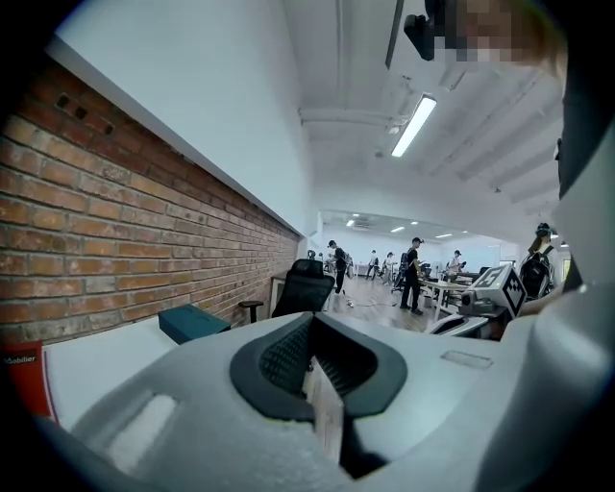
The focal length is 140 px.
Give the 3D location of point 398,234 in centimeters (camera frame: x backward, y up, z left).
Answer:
(-449.5, 31.6, -302.3)

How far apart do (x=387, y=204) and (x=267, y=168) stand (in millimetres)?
2819

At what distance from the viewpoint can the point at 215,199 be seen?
0.73 metres

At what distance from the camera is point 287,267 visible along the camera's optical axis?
2547 millimetres

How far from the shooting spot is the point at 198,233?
638mm

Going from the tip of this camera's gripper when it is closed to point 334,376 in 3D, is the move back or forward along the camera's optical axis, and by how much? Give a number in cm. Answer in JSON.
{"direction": "back", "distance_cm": 3.8}

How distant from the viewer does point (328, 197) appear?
3.09 m

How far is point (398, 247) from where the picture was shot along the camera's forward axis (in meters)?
4.48

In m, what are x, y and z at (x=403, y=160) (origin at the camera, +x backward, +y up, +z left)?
(-2.697, 1.897, -2.124)

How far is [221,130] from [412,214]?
3606 millimetres

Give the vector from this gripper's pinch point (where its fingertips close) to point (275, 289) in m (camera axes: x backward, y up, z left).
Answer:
(-1.693, -0.537, 0.451)

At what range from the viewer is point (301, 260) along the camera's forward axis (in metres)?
1.49

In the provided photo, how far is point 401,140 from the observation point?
5.453 ft

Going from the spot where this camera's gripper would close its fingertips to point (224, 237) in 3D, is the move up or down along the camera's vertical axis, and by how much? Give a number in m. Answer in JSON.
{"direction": "up", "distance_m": 0.094}

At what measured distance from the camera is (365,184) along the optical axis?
9.817 ft

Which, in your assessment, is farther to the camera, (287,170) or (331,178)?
(331,178)

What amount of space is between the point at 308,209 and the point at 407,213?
2.23 metres

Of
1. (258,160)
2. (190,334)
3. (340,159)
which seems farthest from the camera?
(340,159)

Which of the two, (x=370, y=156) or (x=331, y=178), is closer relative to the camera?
(x=370, y=156)

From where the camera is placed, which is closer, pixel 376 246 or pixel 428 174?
pixel 428 174

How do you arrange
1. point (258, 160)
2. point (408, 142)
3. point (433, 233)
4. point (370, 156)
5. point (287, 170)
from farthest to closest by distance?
point (433, 233), point (370, 156), point (408, 142), point (287, 170), point (258, 160)

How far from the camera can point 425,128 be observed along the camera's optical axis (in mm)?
1673

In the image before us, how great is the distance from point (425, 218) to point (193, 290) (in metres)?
4.02

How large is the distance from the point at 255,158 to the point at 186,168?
43.8 cm

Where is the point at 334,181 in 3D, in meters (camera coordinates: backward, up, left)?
(-3.074, 1.417, -0.567)

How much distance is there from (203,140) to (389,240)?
16.973ft

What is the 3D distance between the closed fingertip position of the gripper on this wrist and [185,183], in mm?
773
